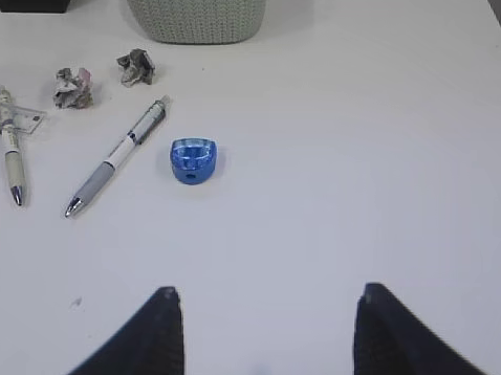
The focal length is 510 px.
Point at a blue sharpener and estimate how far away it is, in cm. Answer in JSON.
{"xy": [193, 156], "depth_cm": 42.4}
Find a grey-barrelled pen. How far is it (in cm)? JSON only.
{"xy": [156, 112], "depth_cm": 46.5}
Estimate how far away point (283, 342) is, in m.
0.342
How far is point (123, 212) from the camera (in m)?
0.405
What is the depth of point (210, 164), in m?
0.418
